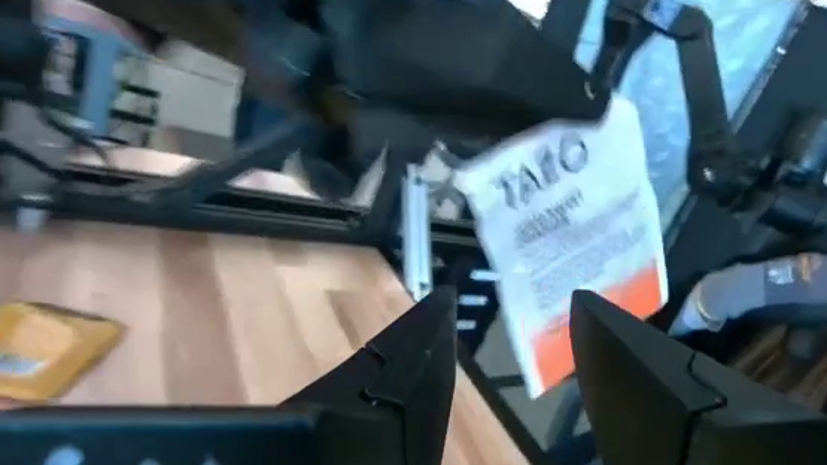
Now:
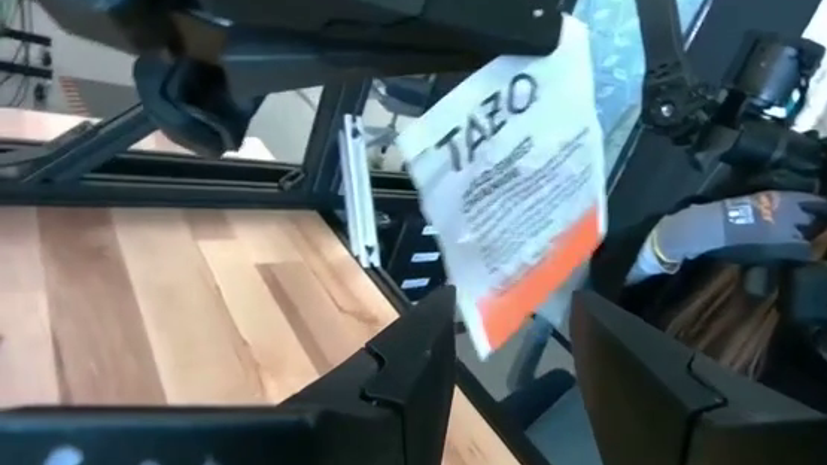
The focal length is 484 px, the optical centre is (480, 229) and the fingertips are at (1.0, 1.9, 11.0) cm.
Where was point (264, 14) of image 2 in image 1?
[391, 88]
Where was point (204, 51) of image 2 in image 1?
[343, 116]
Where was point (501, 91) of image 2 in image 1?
[553, 149]
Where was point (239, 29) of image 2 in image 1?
[368, 100]
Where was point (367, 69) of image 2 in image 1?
[447, 130]
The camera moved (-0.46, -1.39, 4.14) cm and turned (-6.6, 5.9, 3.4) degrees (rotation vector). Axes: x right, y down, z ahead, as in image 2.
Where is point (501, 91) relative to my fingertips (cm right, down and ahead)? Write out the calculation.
Same point in image 1: (553, 149)
Lens distortion: small
Corrected for the turn = (553, 149) rotated by (6.6, -5.9, -3.4) degrees = (497, 89)
Parallax in x = 497 − 501 = -4 px, too small to triangulate
Depth by eye ≈ 10.7 cm
Right of the camera = (x − centre x) × depth ÷ focal length = (501 − 480) × 10.7 ÷ 484 = 0.5 cm
Down from the camera = (y − centre y) × depth ÷ focal length = (91 − 229) × 10.7 ÷ 484 = -3.1 cm
Offset = (right, down, depth) − fingertips = (0.5, -3.1, 10.7) − (1.0, 1.9, 11.0) = (-0.5, -5.0, -0.3) cm
Is that point where the fingertips would close? no
